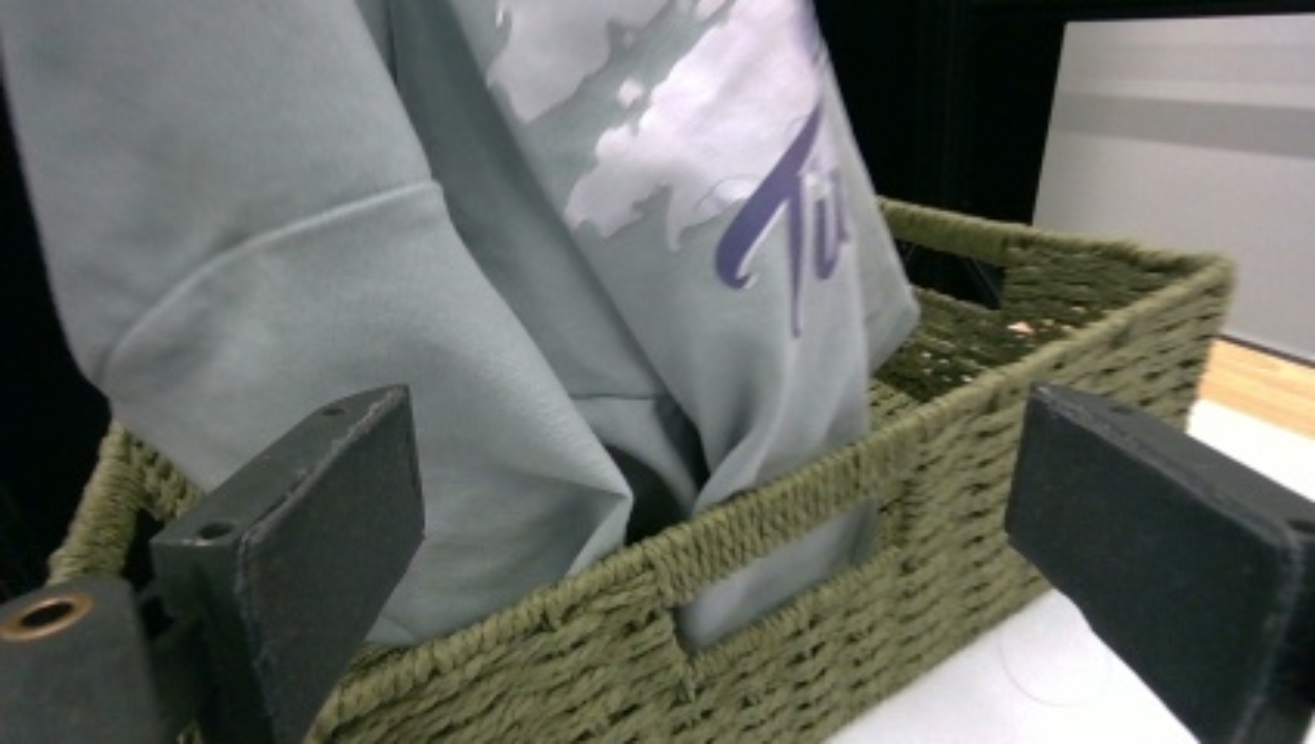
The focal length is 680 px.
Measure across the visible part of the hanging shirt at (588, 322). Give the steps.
Real span ≈ 26.3 cm
Edge pixels: (66, 322), (913, 322)
Span in pixels = 913 − 66 = 847 px
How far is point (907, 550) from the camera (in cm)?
20.5
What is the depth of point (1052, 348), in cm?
20.3
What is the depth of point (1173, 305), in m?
0.220
